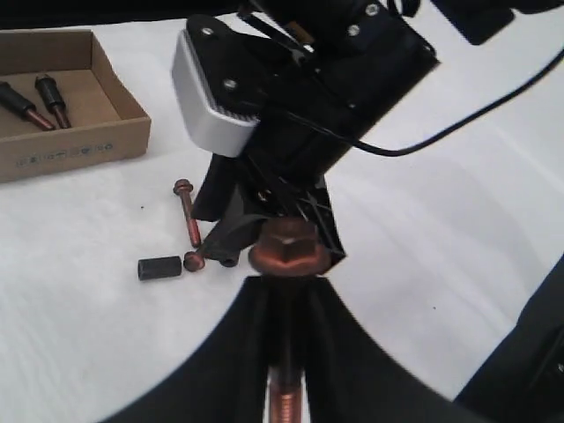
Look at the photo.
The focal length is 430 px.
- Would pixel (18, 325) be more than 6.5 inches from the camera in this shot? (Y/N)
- Y.
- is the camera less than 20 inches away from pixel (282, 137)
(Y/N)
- Y.
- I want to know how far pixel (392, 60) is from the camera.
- 8.6 inches.
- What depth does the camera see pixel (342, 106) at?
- 9.2 inches.
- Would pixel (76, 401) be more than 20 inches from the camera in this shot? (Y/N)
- N.
